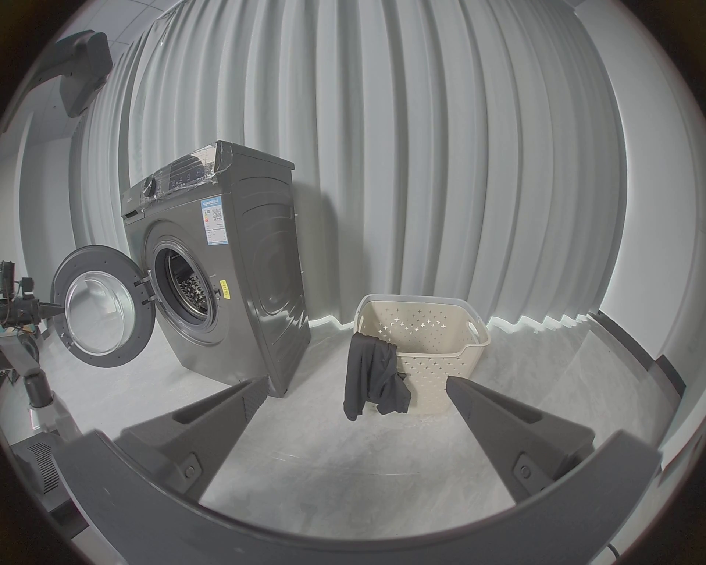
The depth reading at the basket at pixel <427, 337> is 71 cm.
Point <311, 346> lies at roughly 94 cm from the camera.
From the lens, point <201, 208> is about 36 cm away.
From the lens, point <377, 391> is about 48 cm away.
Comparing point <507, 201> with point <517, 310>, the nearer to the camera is point <507, 201>.
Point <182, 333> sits 58 cm from the camera.
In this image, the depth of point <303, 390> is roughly 69 cm.
